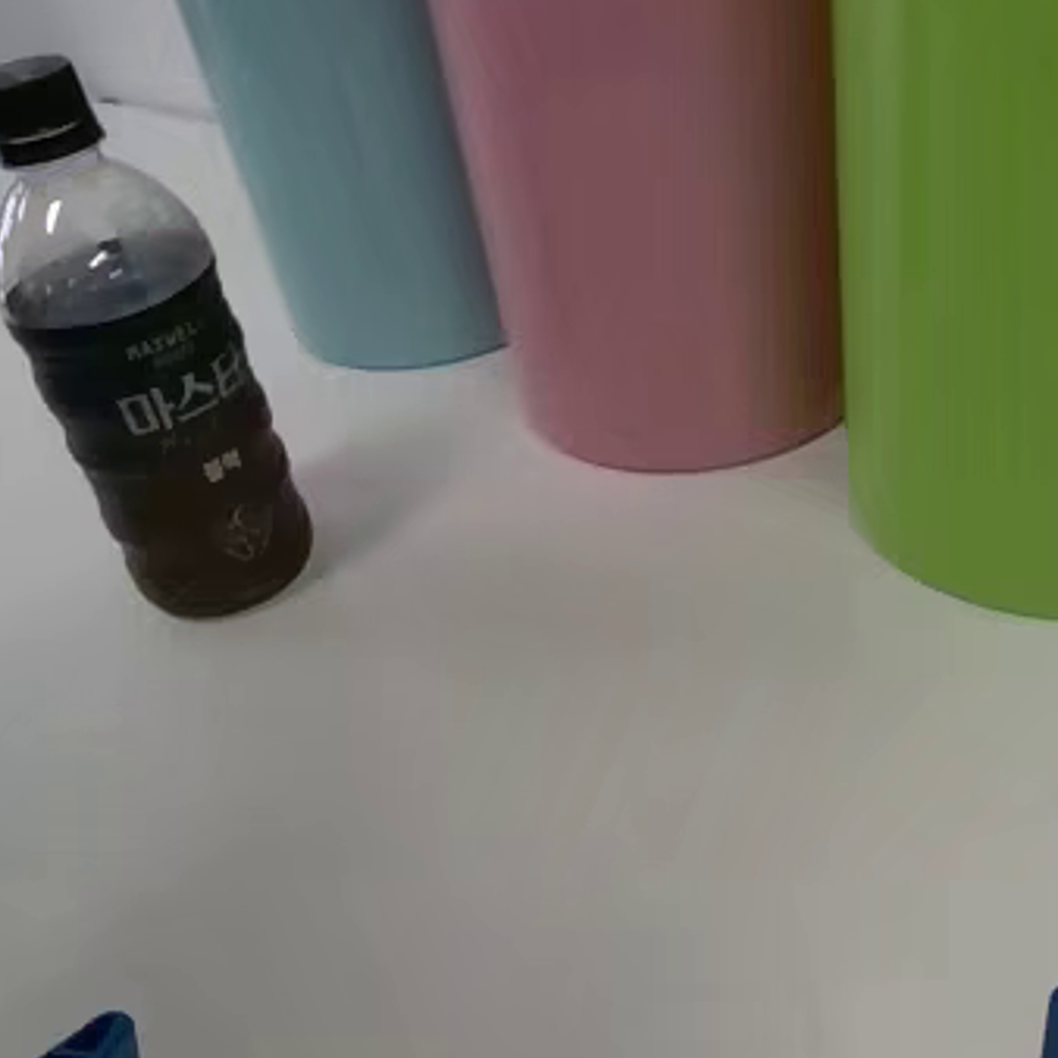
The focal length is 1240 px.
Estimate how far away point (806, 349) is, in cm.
44.3
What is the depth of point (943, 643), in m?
0.38
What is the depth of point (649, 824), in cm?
34.1
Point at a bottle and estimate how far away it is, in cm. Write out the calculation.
Pixel: (120, 308)
Edge pixels: (26, 60), (227, 613)
Span in pixels = sqrt((227 - 26)^2 + (613 - 60)^2) = 588 px
True span: about 18.0 cm
Depth = focal length * true span / span in pixels = 1240 * 18.0 / 588 = 38.0 cm
